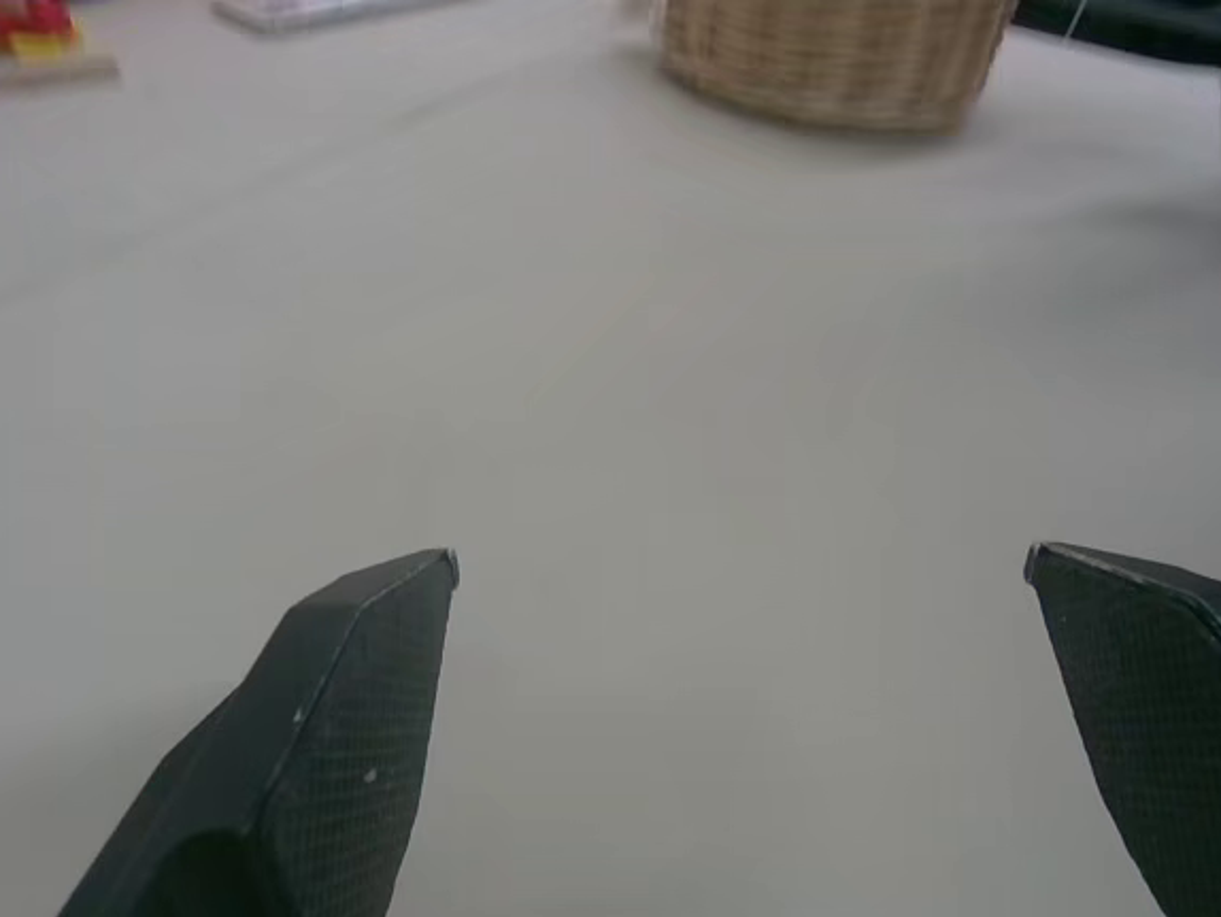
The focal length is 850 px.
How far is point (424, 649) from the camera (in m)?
0.09
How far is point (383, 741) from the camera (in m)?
0.08
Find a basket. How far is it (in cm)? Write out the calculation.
Position in the image: (896, 64)
Endpoints: (664, 65), (990, 65)
Size in the image = 990 − 664 = 326 px
Actual size ≈ 17.0 cm
Distance from the camera = focal length × actual size / size in the image = 850 × 17.0 / 326 = 44.3 cm
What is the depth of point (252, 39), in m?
0.44
